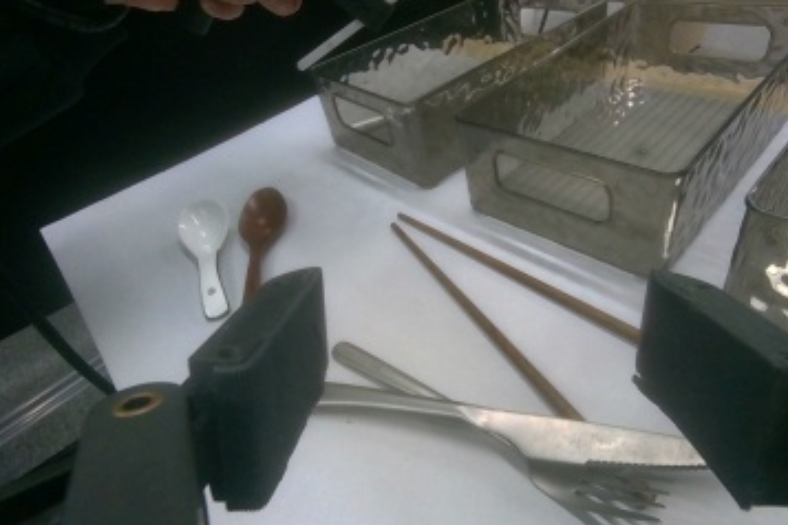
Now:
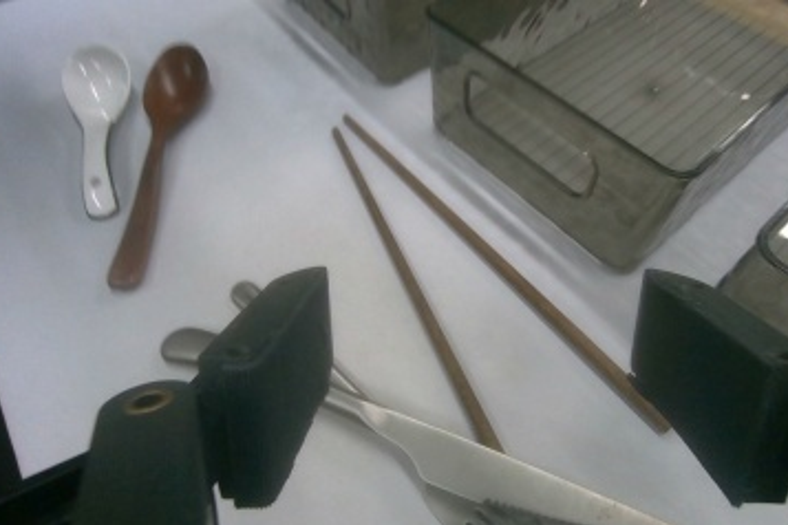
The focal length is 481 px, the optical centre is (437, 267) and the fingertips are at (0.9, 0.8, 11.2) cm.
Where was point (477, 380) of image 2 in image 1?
[555, 380]
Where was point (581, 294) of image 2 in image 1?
[626, 302]
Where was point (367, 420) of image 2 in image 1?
[466, 418]
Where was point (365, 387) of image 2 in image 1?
[458, 401]
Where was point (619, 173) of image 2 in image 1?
[628, 192]
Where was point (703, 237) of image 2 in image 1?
[715, 243]
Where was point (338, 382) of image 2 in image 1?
[431, 397]
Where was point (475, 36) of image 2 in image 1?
[497, 125]
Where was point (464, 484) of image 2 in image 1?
[565, 452]
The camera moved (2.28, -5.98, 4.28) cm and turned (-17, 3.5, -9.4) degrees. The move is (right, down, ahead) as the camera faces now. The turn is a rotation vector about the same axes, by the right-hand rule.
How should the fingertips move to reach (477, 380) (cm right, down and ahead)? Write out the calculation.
In image 1: (555, 380)
Lens distortion: small
With the camera's turn undone = (555, 380) rotated by (17, -3.5, 9.4) degrees = (514, 250)
Disparity in y = 250 - 380 = -130 px
Pixels from centre = 250 - 267 = -17 px
Depth = (focal length × move down - pixels from centre × move ahead) / disparity = (481 × (-5.98) - (-17) × 4.28) / (-130) = (-2876.38 - (-72.76)) / (-130) = -2803.62 / (-130) = 21.6 cm
Right of the camera = (x - centre x) × depth / focal length = (477 - 437) × 21.6 / 481 = 1.8 cm
Down from the camera = (y - centre y) × depth / focal length = (380 - 267) × 21.6 / 481 = 5.1 cm
Offset = (right, down, depth) - fingertips = (1.8, 5.1, 21.6) - (0.9, 0.8, 11.2) = (0.9, 4.3, 10.4) cm
Is that point where the fingertips would close? no
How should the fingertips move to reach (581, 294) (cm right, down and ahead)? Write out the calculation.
In image 1: (626, 302)
Lens distortion: small
With the camera's turn undone = (626, 302) rotated by (17, -3.5, 9.4) degrees = (599, 187)
Disparity in y = 187 - 294 = -107 px
Pixels from centre = 187 - 267 = -80 px
Depth = (focal length × move down - pixels from centre × move ahead) / disparity = (481 × (-5.98) - (-80) × 4.28) / (-107) = (-2876.38 - (-342.4)) / (-107) = -2533.98 / (-107) = 23.7 cm
Right of the camera = (x - centre x) × depth / focal length = (581 - 437) × 23.7 / 481 = 7.1 cm
Down from the camera = (y - centre y) × depth / focal length = (294 - 267) × 23.7 / 481 = 1.3 cm
Offset = (right, down, depth) - fingertips = (7.1, 1.3, 23.7) - (0.9, 0.8, 11.2) = (6.2, 0.5, 12.5) cm
Is that point where the fingertips would close? no
